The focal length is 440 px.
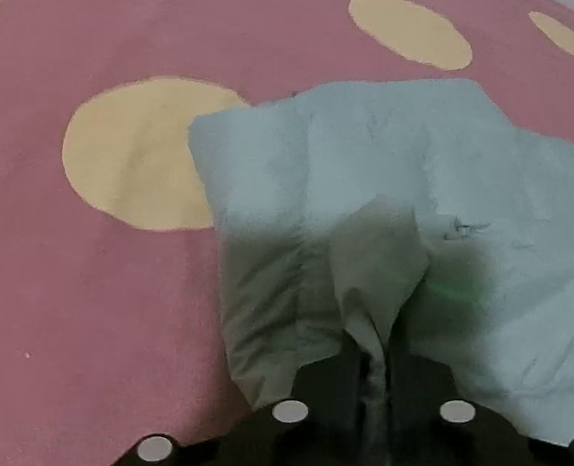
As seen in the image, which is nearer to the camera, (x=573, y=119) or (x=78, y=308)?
(x=78, y=308)

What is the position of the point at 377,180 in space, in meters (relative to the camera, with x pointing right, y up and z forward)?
(0.037, 0.021, 0.174)

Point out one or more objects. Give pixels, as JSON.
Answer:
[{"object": "pale blue quilted puffer jacket", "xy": [553, 273]}]

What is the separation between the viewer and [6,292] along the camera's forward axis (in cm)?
15.2

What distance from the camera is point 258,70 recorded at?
0.255 m

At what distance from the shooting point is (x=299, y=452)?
0.075m

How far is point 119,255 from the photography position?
172 mm

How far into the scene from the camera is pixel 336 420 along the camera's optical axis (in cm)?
7.9

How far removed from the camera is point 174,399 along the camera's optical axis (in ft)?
0.480

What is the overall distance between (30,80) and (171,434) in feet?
0.681

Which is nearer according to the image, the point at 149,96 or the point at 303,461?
the point at 303,461

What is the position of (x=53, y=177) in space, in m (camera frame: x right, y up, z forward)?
(-0.113, 0.025, 0.185)

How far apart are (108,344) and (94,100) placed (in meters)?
0.135

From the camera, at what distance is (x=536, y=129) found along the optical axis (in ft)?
0.967

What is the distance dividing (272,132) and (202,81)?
0.325 feet

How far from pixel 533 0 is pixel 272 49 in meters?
0.486

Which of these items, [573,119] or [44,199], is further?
[573,119]

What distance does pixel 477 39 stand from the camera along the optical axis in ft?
1.173
